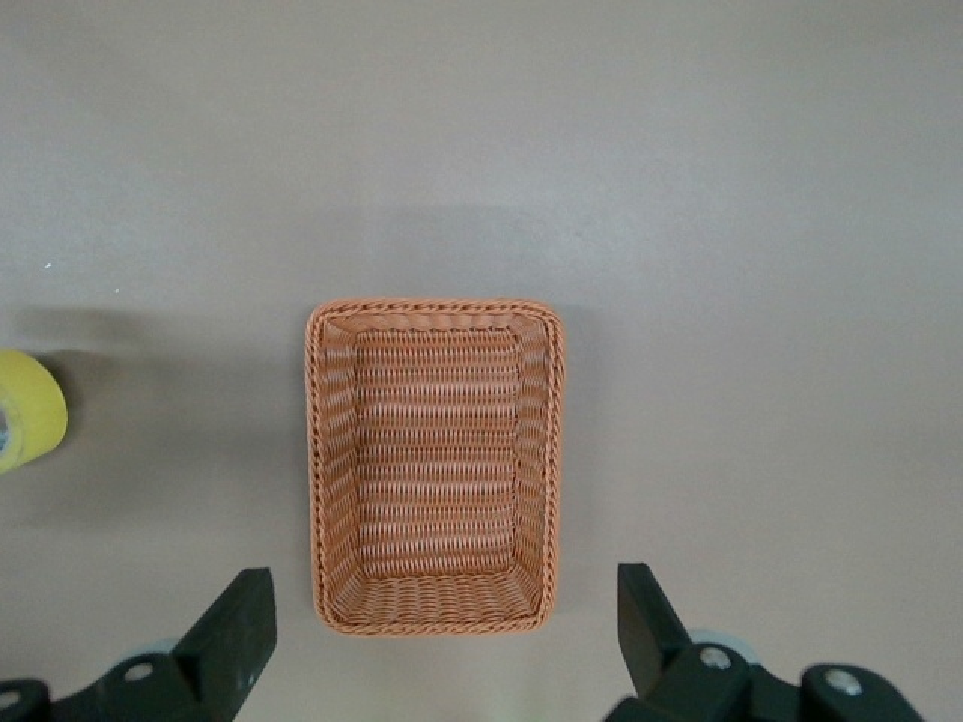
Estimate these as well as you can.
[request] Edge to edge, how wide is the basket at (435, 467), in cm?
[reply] 24.1 centimetres
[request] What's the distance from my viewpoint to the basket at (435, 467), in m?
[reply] 0.624 metres
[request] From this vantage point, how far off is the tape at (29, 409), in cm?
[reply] 54.3 centimetres
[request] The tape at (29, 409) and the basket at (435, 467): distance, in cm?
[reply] 39.1 centimetres
